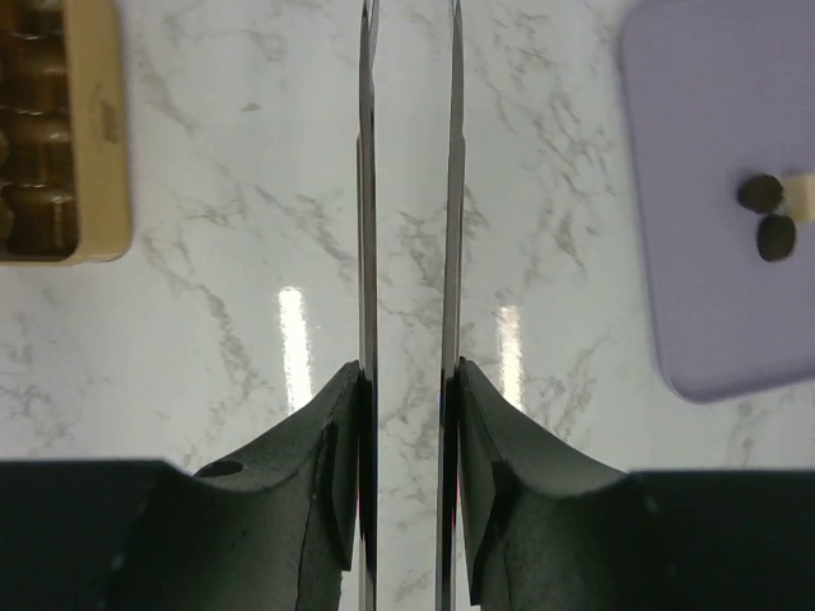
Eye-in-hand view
Input: How deep is the lilac tray near [717, 70] relative to the fingertips, in the gripper's pointing direction?
A. 13.3 centimetres B. 2.9 centimetres C. 6.2 centimetres D. 28.7 centimetres
Output: D. 28.7 centimetres
Input: Sideways distance, fingertips to the lilac tray near [717, 70]?
A. left 22.6 centimetres B. right 22.6 centimetres
Output: B. right 22.6 centimetres
